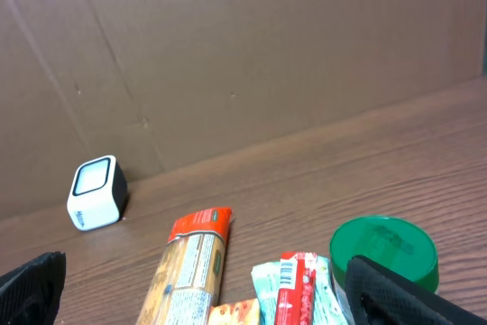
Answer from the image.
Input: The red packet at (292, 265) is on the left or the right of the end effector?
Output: Right for the red packet at (292, 265).
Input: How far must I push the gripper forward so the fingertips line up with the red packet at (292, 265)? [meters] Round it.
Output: The red packet at (292, 265) is 0.13 m ahead.
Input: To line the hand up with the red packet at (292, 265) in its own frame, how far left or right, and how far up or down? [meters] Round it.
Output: It's 0.08 m to the right and 0.13 m down in the gripper's frame.
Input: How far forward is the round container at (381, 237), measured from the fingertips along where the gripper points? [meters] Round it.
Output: About 0.09 m along the axis.
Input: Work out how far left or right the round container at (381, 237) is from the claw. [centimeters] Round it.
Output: 12 cm to the right, more or less.
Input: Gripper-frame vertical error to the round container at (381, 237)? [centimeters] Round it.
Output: Go 6 cm down.
